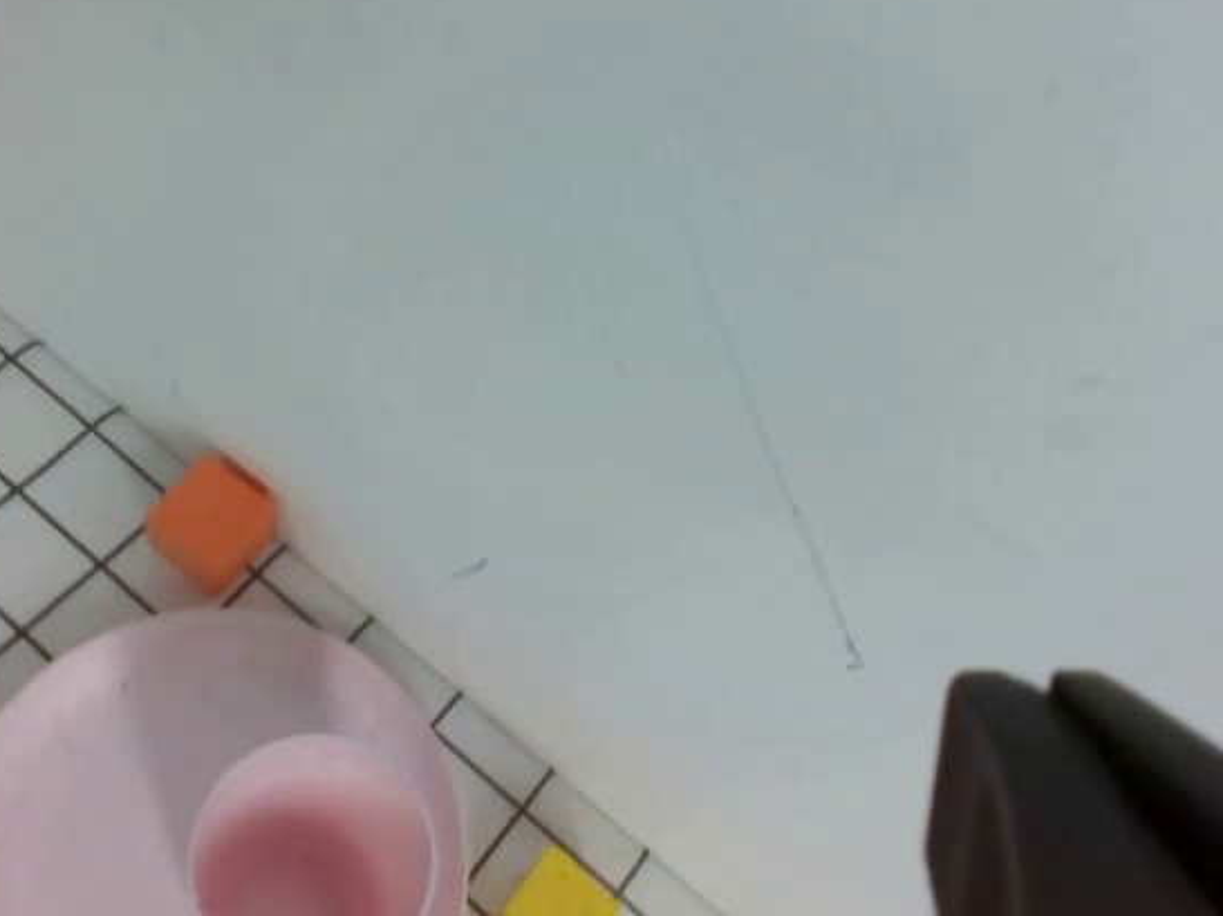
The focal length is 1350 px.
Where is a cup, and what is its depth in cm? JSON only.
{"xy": [307, 836], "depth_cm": 51.5}
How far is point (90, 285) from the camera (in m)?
0.536
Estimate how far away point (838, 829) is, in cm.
44.8
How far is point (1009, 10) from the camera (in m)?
0.223
